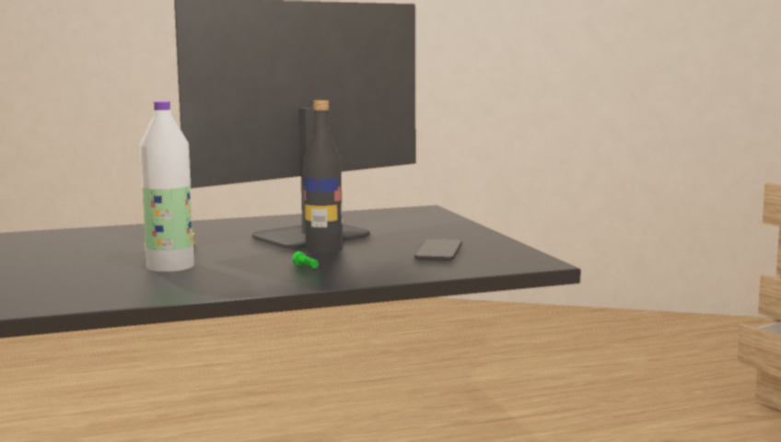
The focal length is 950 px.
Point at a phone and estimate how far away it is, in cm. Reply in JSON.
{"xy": [438, 250], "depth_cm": 188.0}
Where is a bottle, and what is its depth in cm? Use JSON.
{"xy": [166, 193], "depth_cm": 173.1}
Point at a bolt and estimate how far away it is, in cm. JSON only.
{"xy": [304, 261], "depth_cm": 176.5}
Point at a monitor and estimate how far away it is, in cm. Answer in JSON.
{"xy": [276, 82], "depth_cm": 195.4}
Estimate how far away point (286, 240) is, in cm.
197.3
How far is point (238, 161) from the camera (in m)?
1.925
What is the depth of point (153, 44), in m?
4.488
